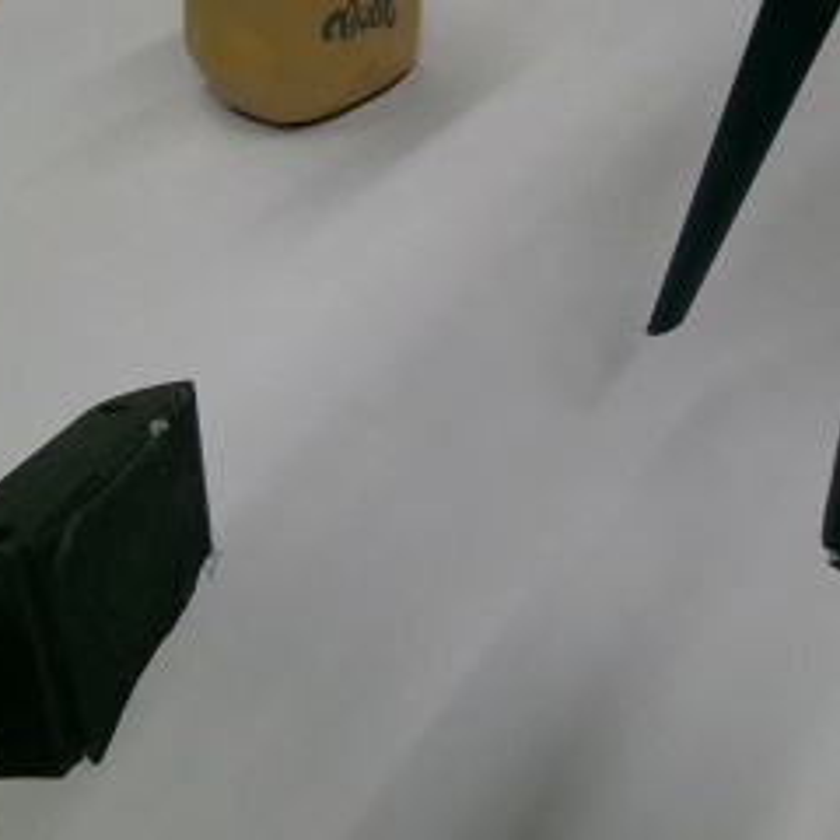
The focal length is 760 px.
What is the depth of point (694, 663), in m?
0.15
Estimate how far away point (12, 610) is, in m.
0.07
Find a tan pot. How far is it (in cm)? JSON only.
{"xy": [299, 61], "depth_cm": 24.6}
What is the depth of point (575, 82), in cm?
28.9
